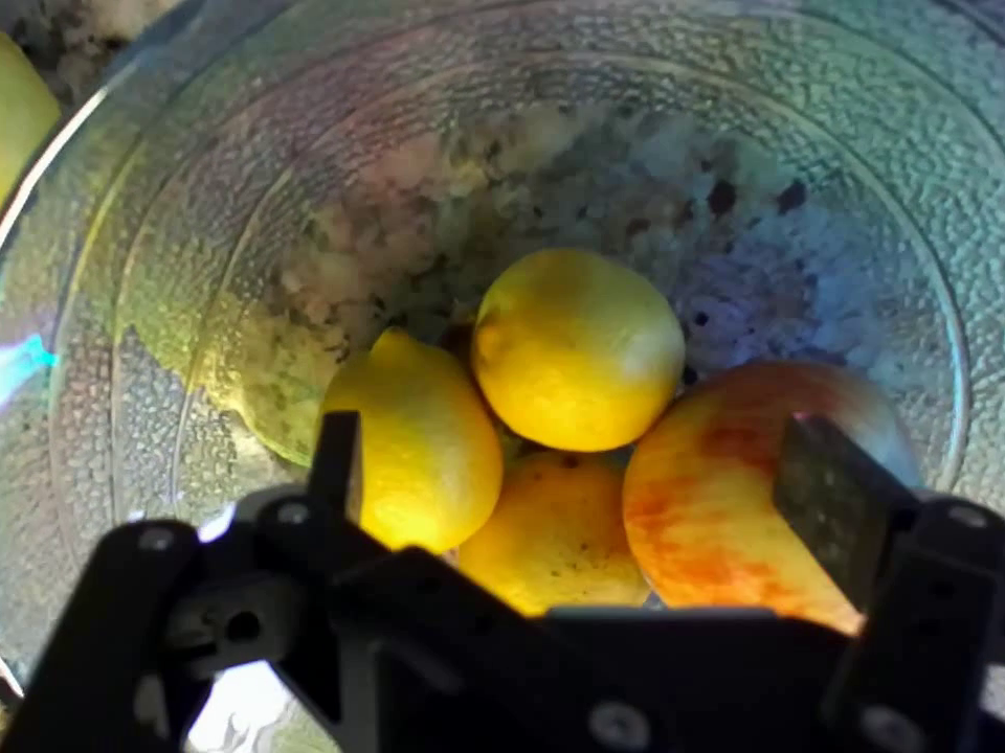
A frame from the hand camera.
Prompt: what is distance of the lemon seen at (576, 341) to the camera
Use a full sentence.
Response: The z-distance from the camera to the lemon seen at (576, 341) is 7.9 inches.

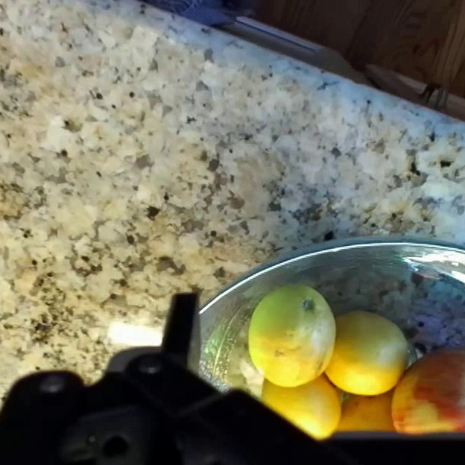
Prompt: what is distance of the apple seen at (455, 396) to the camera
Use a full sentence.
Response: The z-distance from the camera to the apple seen at (455, 396) is 13.3 inches.

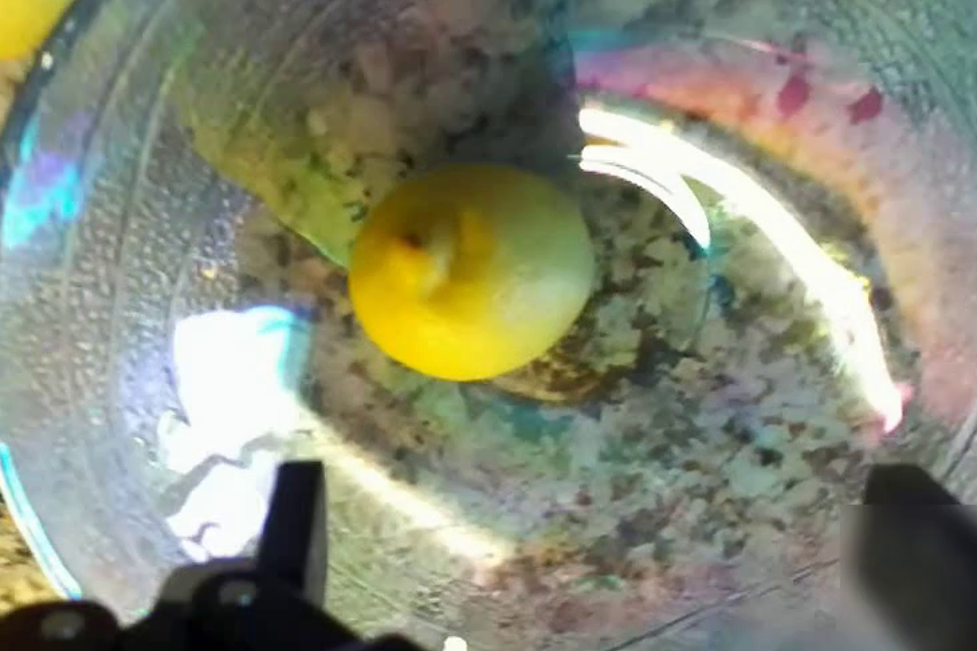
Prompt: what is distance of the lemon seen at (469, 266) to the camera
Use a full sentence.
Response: The z-distance from the camera to the lemon seen at (469, 266) is 10.0 inches.

